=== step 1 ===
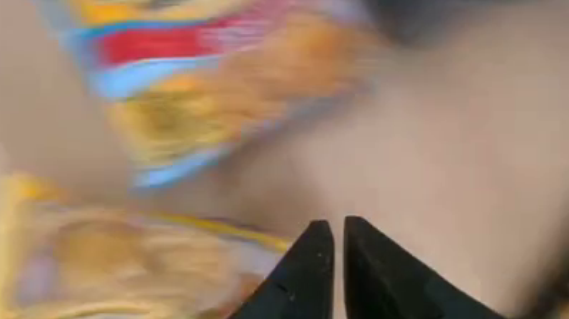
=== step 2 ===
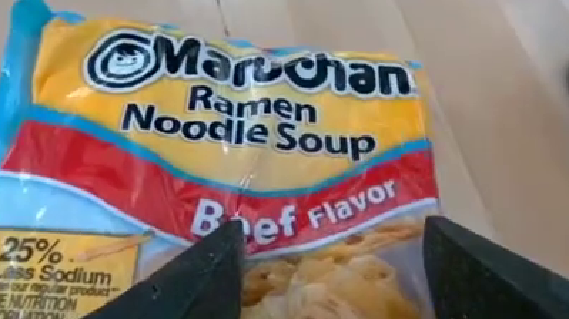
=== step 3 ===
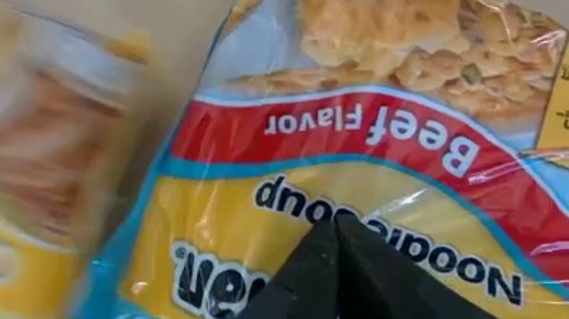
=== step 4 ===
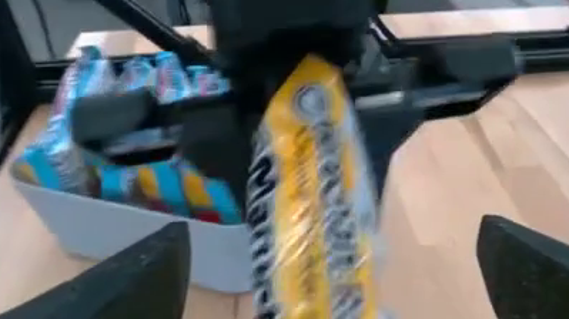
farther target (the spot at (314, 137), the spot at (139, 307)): The spot at (314, 137).
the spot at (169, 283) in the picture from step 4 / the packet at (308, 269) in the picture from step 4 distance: 1.7 in.
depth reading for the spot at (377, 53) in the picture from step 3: 4.5 in.
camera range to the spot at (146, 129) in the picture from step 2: 4.6 in.
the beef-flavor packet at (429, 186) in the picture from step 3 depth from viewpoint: 4.4 in.
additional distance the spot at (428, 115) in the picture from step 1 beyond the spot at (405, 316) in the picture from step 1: 6.9 in.
